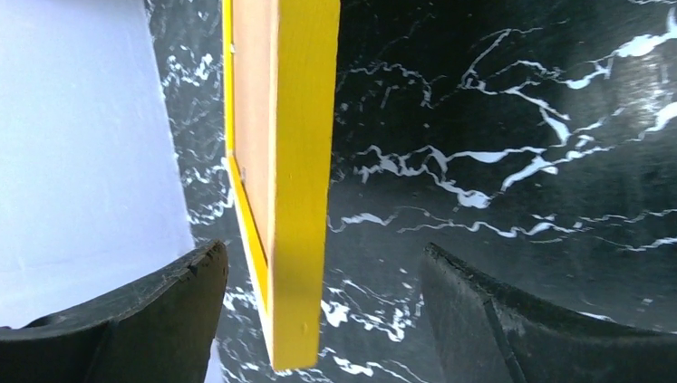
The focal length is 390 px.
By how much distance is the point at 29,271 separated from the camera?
0.51 metres

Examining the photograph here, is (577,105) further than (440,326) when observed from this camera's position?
Yes

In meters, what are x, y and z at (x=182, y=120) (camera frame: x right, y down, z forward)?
(-0.237, -0.107, 0.591)

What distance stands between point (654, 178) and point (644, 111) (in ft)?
0.10

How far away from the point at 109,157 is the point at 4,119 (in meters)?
0.13

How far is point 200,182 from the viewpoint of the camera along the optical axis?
57.6cm

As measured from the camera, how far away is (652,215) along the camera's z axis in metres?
0.18

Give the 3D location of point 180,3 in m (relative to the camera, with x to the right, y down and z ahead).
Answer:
(-0.213, -0.254, 0.526)

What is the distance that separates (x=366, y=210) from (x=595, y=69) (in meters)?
0.18

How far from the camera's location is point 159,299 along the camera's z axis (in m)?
0.09

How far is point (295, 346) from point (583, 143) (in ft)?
0.56

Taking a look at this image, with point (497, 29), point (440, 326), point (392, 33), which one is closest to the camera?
point (440, 326)

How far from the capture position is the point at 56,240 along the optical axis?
0.53 meters

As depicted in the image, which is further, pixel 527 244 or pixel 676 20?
pixel 527 244

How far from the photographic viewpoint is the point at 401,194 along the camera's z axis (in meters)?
0.29

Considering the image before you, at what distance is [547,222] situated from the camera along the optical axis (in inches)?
8.53

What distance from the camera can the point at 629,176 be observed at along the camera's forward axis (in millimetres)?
185

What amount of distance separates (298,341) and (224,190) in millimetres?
400

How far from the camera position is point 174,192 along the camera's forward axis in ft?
2.10

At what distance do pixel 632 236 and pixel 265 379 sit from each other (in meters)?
0.47

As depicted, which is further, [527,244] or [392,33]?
[392,33]

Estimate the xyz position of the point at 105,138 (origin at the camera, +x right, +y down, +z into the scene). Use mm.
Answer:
(-356, -80, 588)

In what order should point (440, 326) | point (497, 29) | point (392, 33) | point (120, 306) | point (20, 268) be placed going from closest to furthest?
point (120, 306), point (440, 326), point (497, 29), point (392, 33), point (20, 268)
